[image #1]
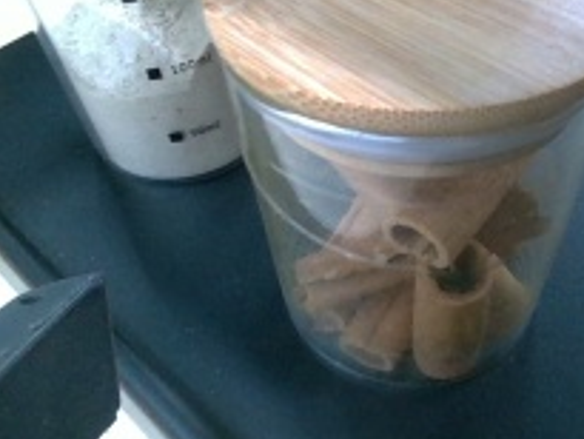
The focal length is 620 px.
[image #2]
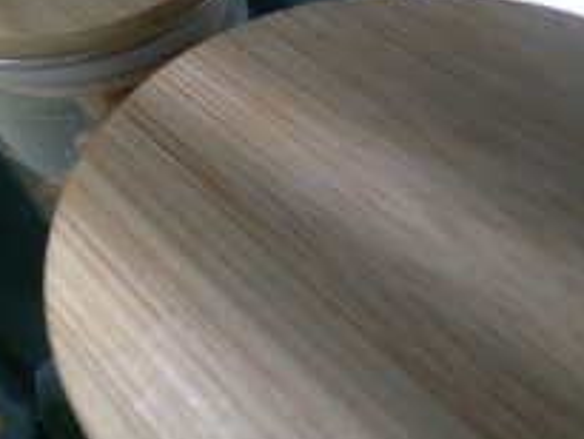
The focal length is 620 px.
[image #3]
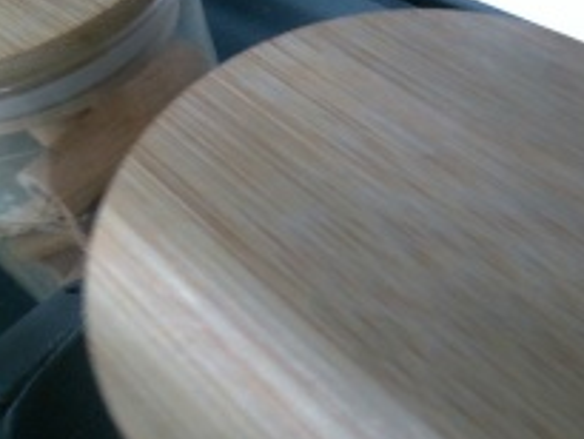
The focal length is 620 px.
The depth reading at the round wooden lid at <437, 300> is 57 mm.
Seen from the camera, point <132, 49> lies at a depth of 104 mm.
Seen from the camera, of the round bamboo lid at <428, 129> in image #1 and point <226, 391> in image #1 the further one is point <226, 391> in image #1.
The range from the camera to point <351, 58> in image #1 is 82 mm.
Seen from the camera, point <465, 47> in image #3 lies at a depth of 69 mm.
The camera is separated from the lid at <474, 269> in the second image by 65 mm.
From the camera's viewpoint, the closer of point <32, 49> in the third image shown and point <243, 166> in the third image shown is point <243, 166> in the third image shown.
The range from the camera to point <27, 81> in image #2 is 118 mm.
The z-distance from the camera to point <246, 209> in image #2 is 74 mm.
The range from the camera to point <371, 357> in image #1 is 138 mm.
